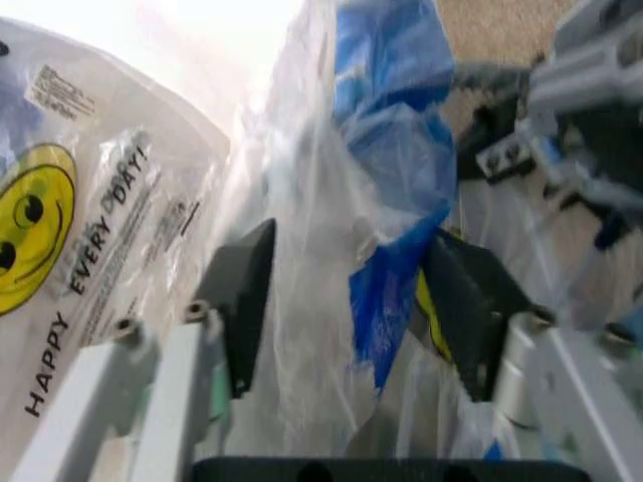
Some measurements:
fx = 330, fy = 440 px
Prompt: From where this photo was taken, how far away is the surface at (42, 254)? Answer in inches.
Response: 11.5

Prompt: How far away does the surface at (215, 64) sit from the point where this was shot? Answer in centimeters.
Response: 41.5

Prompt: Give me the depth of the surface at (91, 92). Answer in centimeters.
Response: 29.5

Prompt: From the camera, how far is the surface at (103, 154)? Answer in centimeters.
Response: 32.8

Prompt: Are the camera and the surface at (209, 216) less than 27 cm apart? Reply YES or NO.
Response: NO

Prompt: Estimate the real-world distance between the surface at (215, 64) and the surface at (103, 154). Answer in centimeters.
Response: 16.0

